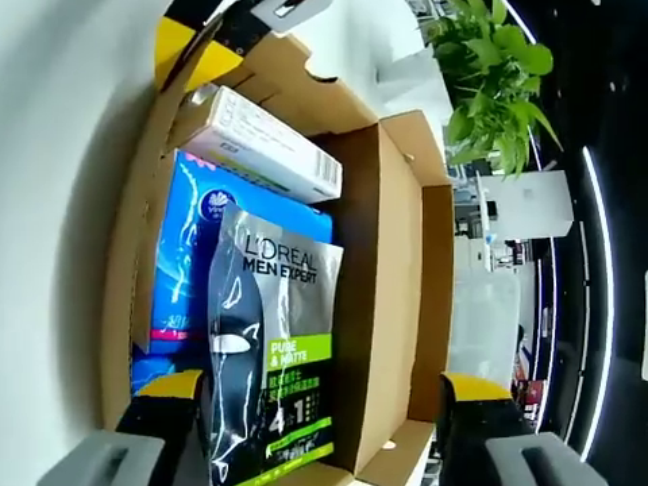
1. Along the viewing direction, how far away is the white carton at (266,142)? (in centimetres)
The white carton at (266,142) sits about 15.9 centimetres away.
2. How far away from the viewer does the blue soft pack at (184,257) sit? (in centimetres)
Estimated at 12.0 centimetres.
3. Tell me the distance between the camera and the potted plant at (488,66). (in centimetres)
About 31.9 centimetres.
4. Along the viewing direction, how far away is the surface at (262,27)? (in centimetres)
The surface at (262,27) sits about 11.1 centimetres away.
